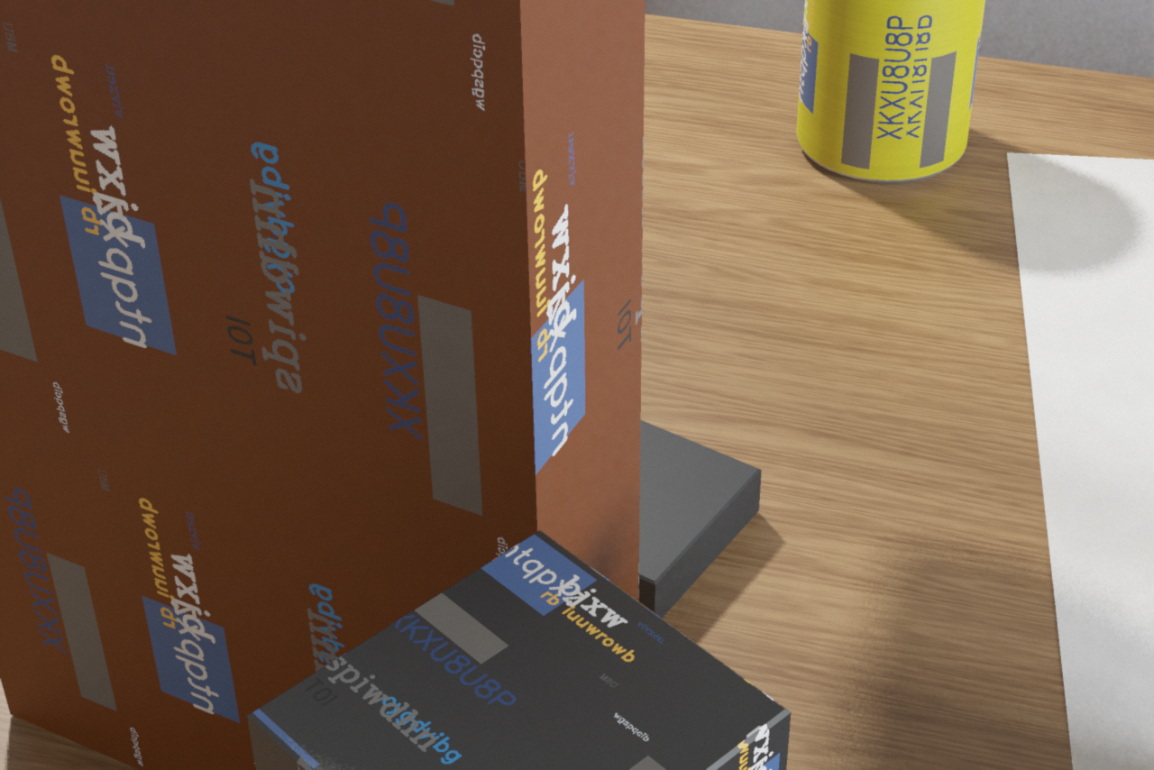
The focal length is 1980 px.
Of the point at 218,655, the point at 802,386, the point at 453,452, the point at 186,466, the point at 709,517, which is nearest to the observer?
the point at 453,452

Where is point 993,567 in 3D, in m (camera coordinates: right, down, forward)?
(0.139, 0.061, 0.662)

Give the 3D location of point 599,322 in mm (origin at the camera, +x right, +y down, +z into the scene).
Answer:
(5, -14, 447)

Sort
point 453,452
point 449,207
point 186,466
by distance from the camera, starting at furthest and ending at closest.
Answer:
point 186,466
point 453,452
point 449,207

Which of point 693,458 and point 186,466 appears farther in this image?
point 693,458

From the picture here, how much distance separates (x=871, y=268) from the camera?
79.9 centimetres

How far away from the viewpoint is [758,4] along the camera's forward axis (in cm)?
116.7

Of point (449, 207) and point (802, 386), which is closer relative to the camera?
point (449, 207)

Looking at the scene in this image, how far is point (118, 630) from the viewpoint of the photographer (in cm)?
55.7

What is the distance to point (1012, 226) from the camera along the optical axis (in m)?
0.821

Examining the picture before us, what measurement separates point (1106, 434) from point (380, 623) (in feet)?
1.073

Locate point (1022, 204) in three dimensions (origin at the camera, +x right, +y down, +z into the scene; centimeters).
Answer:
(18.7, -7.6, 83.4)

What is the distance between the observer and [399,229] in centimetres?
41.5

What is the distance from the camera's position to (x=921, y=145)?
0.832 meters

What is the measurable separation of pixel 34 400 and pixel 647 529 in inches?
8.54

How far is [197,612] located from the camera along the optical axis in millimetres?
533

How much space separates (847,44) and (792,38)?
0.469 feet

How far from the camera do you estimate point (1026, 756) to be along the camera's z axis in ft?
1.960

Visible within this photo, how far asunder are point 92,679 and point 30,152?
186mm

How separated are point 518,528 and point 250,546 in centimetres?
8.8

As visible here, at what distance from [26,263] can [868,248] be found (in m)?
0.415

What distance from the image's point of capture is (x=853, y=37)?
2.644 feet

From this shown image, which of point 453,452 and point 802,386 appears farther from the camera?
point 802,386
